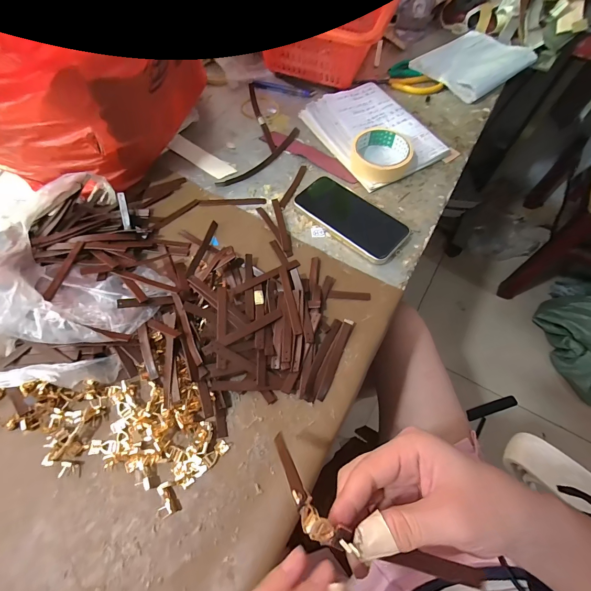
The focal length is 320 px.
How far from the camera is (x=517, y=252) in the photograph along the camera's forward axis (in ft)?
4.429

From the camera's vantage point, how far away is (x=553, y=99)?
3.120 feet

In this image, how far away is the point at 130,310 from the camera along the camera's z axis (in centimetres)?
34.5

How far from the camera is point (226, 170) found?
0.497 metres

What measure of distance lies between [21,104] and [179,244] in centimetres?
22.5

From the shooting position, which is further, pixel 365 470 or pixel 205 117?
pixel 205 117

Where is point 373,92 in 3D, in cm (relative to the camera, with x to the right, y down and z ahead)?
(14.0, -36.4, 56.9)

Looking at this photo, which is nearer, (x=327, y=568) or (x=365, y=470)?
(x=327, y=568)

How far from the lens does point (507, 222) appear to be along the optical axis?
1.336 m

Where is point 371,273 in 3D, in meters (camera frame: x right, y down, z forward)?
(0.099, -0.028, 0.412)

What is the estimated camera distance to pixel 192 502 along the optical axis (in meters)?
0.288

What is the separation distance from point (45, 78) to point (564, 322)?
4.477 ft

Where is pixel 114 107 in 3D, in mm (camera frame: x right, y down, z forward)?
(-220, -229, 387)

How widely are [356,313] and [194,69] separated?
44.2 cm

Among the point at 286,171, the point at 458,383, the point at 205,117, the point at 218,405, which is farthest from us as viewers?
the point at 458,383

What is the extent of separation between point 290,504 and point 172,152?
0.515 meters

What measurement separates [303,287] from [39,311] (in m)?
0.264

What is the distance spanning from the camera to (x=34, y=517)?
28.6 cm

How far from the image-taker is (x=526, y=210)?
1438mm

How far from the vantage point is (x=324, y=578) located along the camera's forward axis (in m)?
0.168

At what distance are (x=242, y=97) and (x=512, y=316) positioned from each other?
1147 millimetres

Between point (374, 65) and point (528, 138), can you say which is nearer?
point (374, 65)

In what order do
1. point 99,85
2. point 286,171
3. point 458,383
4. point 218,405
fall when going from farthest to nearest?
point 458,383
point 286,171
point 99,85
point 218,405
